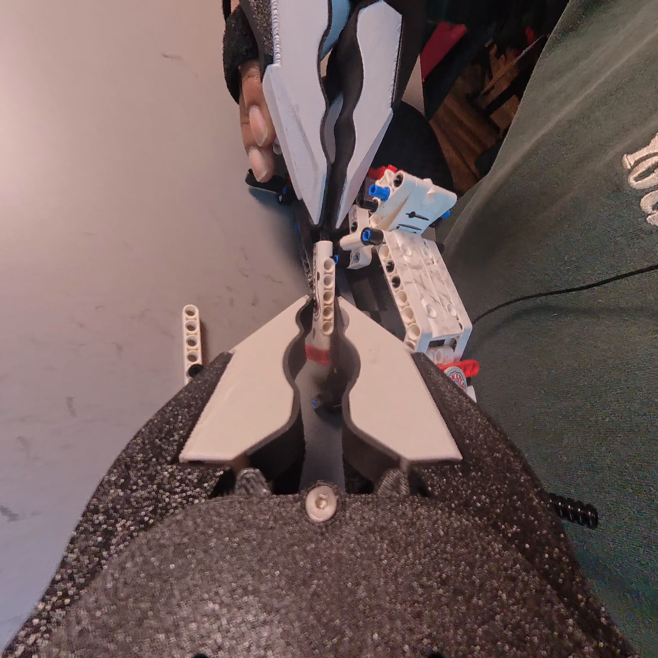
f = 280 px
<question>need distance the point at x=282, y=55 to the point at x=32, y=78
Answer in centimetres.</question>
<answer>About 13.2 centimetres.</answer>
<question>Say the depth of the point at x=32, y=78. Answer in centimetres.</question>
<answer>Depth: 13.8 centimetres.</answer>
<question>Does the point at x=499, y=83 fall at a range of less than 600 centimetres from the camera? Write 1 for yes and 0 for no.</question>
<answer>1</answer>
